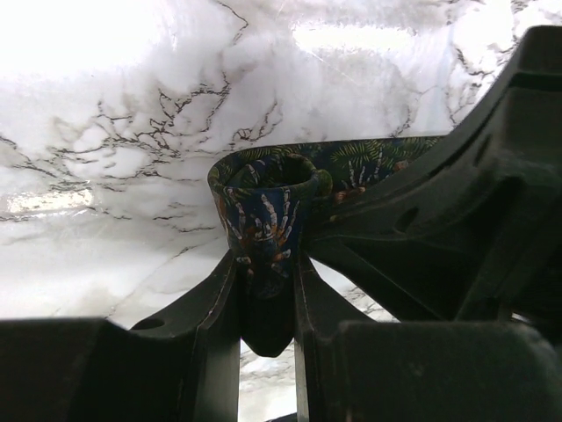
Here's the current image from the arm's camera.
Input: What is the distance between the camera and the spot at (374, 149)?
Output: Close to 18.6 cm.
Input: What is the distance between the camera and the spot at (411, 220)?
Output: Close to 9.8 cm.
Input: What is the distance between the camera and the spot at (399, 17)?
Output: Close to 16.8 cm.
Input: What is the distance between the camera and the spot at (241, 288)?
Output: Close to 11.9 cm.
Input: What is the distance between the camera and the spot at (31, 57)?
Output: Close to 12.7 cm.
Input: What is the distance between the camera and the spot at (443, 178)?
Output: Close to 9.2 cm.
